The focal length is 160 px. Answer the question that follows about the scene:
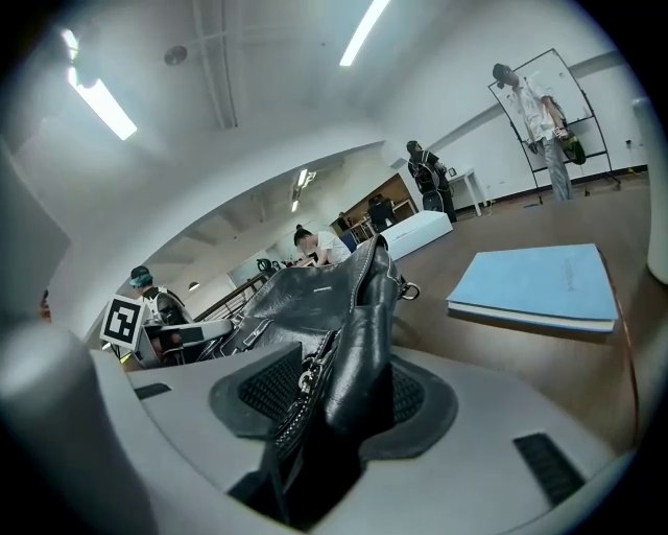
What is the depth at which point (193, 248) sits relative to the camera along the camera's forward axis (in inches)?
183.58

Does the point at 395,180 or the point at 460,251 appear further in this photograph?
the point at 395,180

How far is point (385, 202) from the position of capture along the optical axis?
2876 mm

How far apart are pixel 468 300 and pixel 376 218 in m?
3.152

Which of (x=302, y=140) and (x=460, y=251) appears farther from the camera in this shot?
(x=302, y=140)

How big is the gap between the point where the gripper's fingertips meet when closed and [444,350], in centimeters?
15.4

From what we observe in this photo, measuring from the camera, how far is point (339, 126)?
2.497m

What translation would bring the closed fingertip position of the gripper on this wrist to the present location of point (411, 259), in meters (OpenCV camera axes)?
(0.239, -0.070, 0.330)

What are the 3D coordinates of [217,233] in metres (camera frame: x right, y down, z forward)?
(-4.170, -1.150, 4.917)

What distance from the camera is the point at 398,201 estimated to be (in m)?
3.858

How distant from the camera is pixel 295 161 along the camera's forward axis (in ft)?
7.406

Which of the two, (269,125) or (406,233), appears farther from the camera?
(269,125)

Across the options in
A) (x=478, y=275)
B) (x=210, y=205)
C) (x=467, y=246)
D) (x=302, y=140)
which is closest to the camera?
(x=478, y=275)

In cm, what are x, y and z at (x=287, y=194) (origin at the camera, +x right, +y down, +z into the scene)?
(-167.9, -260.7, 543.9)

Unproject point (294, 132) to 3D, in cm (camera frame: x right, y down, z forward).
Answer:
(-66.5, -232.5, 223.7)

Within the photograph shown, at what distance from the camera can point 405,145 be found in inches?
104.38

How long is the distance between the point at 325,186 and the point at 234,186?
404.5cm

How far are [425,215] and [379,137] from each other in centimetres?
343.9

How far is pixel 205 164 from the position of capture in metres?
1.789

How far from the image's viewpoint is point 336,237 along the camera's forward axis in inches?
79.32

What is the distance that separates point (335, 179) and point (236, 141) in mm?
3786

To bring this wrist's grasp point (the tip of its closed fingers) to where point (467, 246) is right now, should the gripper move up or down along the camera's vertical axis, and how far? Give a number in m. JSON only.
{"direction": "up", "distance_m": 0.099}

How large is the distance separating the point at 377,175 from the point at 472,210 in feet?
8.167

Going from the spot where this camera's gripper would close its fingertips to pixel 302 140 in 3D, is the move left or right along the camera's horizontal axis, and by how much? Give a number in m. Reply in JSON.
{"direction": "left", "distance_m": 0.524}

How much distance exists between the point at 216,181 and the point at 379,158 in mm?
3599

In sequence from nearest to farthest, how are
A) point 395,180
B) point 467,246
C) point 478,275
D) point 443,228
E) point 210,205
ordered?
1. point 478,275
2. point 467,246
3. point 443,228
4. point 210,205
5. point 395,180

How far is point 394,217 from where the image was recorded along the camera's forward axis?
9.991 feet
